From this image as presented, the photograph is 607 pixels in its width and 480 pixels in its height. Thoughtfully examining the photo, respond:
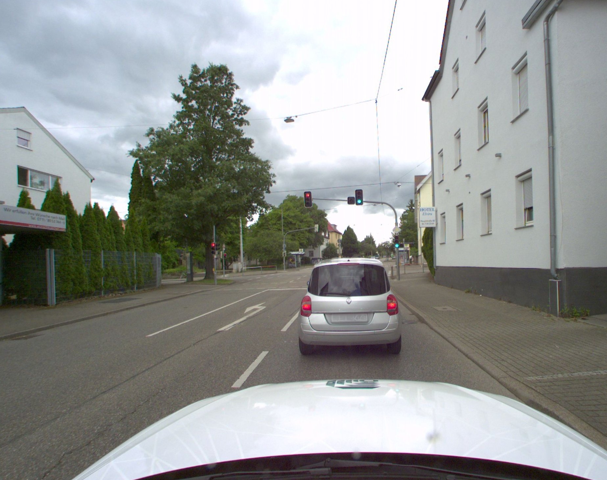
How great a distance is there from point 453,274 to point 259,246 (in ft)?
136

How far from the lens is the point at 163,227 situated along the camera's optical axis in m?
23.0

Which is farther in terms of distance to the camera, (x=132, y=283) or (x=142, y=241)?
(x=142, y=241)

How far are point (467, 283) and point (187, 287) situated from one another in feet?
58.6

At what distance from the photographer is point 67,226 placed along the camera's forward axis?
1438 cm

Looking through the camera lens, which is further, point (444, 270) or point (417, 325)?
point (444, 270)

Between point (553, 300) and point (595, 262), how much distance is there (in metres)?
1.17

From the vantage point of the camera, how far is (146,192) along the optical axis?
27050 millimetres

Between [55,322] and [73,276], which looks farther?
[73,276]

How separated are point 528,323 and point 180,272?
43971 millimetres

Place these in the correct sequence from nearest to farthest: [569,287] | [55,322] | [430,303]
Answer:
[569,287] → [430,303] → [55,322]

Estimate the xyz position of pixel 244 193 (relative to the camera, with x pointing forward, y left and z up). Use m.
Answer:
(26.82, 4.55, 3.65)

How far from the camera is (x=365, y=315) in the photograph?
4.70m

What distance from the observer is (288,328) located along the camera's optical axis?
7215 millimetres

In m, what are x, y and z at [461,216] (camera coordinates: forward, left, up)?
(12.65, -6.66, 0.96)

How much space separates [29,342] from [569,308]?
1191 cm

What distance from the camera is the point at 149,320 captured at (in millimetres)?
9813

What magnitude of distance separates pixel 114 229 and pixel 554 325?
61.0 ft

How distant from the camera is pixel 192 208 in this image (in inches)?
958

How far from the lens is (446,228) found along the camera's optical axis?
14.0 m

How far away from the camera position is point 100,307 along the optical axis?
42.8 feet

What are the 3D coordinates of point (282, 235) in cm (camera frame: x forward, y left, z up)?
(5457, 305, 63)

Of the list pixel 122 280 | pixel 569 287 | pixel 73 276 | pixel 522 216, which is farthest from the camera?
pixel 122 280
